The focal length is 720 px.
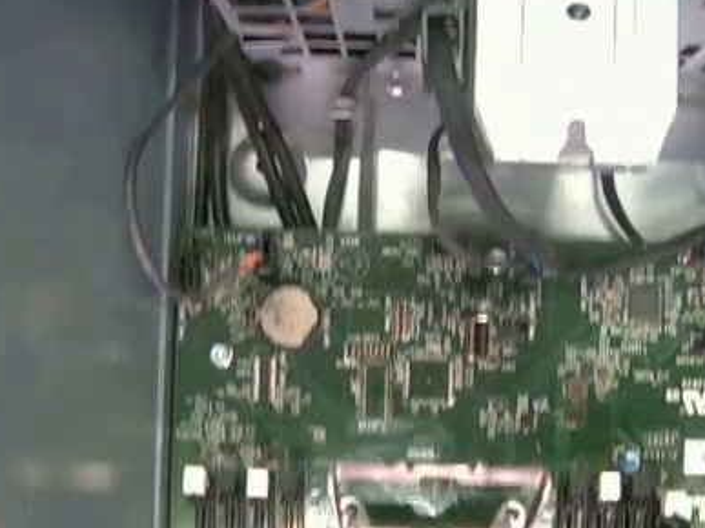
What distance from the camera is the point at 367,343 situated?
0.831 feet

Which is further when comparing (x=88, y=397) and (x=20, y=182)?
(x=88, y=397)

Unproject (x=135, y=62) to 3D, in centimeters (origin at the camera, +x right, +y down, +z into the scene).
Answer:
(-6.4, -6.0, 22.4)

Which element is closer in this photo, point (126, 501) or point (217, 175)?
point (126, 501)

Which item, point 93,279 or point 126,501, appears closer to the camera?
point 93,279

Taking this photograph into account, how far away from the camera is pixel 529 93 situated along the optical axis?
0.561 feet

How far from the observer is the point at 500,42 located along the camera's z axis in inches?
6.79

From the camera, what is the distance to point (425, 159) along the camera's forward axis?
270mm

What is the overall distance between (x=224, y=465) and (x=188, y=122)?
0.411 feet

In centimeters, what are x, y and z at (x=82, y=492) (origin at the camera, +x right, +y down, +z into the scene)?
(-7.1, 6.1, 19.3)

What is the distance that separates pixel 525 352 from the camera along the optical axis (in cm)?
24.9

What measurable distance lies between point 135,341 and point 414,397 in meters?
0.094

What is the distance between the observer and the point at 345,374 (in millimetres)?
253

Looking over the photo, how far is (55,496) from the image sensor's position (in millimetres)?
179

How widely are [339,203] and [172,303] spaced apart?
0.070m

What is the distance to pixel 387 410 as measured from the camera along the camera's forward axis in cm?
25.1

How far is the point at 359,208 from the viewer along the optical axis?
27.2cm

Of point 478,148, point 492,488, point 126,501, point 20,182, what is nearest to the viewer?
point 20,182

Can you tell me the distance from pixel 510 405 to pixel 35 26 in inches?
7.11

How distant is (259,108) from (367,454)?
0.130m

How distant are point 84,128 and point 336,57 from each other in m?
0.105

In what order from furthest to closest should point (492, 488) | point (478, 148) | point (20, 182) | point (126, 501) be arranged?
1. point (492, 488)
2. point (126, 501)
3. point (478, 148)
4. point (20, 182)

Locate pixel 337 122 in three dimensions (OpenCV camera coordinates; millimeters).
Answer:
(-5, -52, 272)
